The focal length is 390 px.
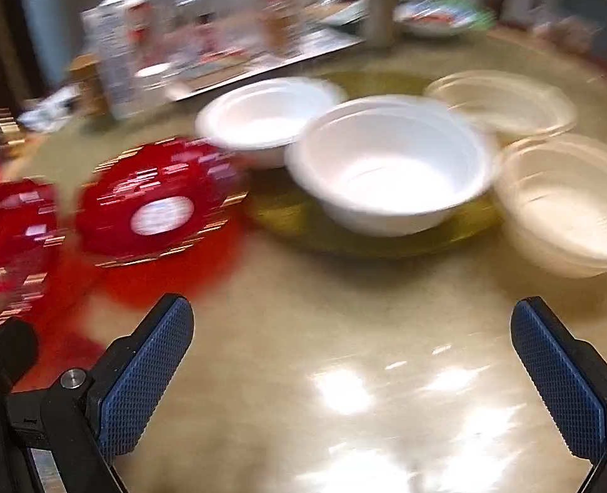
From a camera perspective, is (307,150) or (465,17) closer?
(307,150)

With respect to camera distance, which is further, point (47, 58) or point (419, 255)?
point (47, 58)

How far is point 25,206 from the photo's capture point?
11.64 inches

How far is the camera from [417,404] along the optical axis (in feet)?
0.785

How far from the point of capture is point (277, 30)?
0.510 m

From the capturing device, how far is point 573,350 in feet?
0.254

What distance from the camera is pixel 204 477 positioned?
0.218 m

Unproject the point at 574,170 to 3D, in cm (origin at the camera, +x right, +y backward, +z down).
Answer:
(24.1, -27.8, -6.1)

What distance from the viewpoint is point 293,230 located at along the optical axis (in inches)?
12.73

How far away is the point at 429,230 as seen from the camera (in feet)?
1.019

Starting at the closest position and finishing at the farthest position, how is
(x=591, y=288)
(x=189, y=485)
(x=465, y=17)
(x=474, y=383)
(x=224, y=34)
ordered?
(x=189, y=485)
(x=474, y=383)
(x=591, y=288)
(x=224, y=34)
(x=465, y=17)

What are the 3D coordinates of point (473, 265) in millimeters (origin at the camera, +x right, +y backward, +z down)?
(143, -306, 19)

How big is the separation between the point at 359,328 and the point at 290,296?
6.0 centimetres

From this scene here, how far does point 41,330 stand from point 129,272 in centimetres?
10.8

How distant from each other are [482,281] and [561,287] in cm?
7.3

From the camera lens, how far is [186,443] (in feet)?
0.764

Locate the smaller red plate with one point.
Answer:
[157, 205]

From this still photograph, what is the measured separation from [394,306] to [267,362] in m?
0.106
